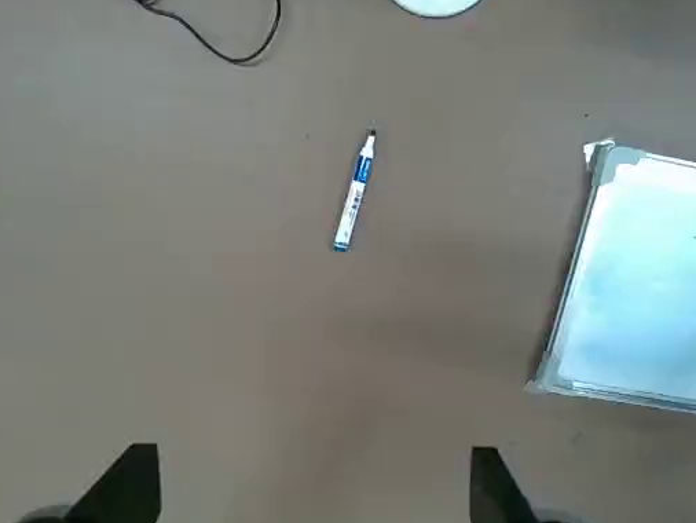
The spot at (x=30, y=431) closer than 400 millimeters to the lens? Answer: nope
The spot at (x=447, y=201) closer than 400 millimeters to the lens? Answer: nope
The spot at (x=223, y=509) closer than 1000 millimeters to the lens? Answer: yep
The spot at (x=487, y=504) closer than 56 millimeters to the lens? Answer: nope
